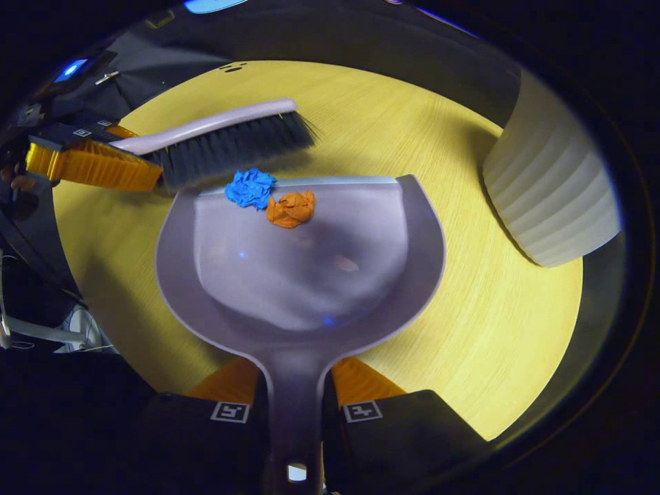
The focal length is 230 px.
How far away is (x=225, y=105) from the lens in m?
0.256

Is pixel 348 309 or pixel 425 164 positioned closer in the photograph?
pixel 348 309

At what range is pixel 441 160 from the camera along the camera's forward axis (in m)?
0.228

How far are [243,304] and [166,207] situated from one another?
0.472 feet

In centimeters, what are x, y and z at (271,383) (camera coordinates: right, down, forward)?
(-2.6, 7.7, 8.8)

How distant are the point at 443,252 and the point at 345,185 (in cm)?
9.9

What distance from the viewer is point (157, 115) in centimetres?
26.2

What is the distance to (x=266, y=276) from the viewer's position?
158mm

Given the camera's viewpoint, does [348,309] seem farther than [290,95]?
No

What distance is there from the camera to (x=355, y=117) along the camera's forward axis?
248 millimetres

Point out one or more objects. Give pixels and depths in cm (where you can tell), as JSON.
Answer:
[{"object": "yellow wooden desktop", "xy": [471, 330], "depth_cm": 15.3}, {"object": "blue crumpled scrap", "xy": [251, 187], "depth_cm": 16.8}, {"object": "orange crumpled scrap", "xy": [291, 208], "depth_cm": 16.8}, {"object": "grey dustpan", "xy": [306, 275], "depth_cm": 16.0}, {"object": "bin", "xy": [553, 192]}]

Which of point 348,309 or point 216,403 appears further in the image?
point 348,309

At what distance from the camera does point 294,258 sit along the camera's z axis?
0.163 m

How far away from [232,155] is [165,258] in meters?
0.102

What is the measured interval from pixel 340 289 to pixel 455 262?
11.0cm

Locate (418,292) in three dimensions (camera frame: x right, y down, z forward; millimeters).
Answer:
(56, 31, 127)

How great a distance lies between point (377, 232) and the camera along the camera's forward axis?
170 mm

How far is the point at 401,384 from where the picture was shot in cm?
13.3
